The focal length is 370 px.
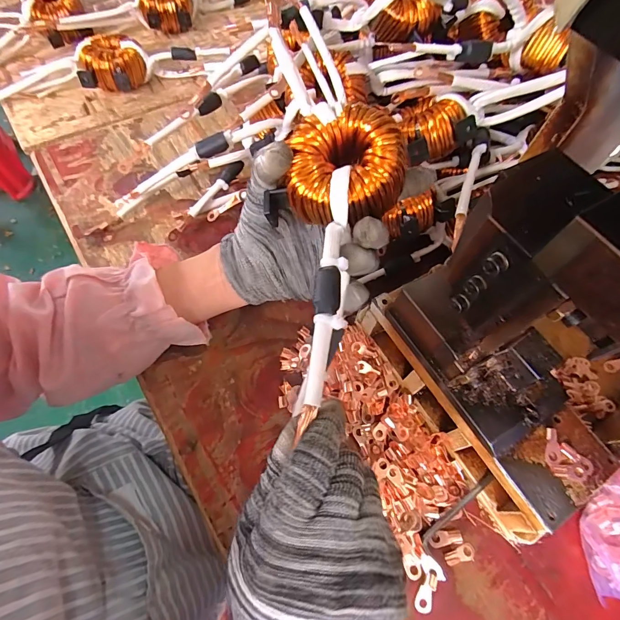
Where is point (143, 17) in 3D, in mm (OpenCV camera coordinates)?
(-255, -449, 560)

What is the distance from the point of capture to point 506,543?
0.298 meters

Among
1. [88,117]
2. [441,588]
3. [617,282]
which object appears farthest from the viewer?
[88,117]

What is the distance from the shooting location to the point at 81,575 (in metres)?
0.241

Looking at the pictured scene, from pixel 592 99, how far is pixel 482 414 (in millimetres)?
207

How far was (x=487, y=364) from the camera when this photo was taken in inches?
10.65

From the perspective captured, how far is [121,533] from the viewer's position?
1.105 feet

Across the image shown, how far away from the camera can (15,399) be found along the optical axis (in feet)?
0.975

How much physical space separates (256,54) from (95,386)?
1.407ft

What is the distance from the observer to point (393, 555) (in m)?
0.169

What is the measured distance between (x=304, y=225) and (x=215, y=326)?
14.9 cm

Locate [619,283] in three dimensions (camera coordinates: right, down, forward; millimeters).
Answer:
(124, -10, 146)

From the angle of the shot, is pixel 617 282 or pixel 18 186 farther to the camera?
pixel 18 186

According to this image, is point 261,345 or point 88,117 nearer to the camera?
point 261,345

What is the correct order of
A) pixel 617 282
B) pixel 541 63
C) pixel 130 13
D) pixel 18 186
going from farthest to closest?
1. pixel 18 186
2. pixel 130 13
3. pixel 541 63
4. pixel 617 282

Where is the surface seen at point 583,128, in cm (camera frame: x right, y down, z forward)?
(16.3, -10.9, 21.9)

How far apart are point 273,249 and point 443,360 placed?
155 mm

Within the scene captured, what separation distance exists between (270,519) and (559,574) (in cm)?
28.4

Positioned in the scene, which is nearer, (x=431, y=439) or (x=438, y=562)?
(x=438, y=562)

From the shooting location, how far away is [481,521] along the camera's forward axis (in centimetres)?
30.5

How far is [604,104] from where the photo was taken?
0.687 ft

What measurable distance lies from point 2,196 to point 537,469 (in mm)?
1607

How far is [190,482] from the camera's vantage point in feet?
0.974
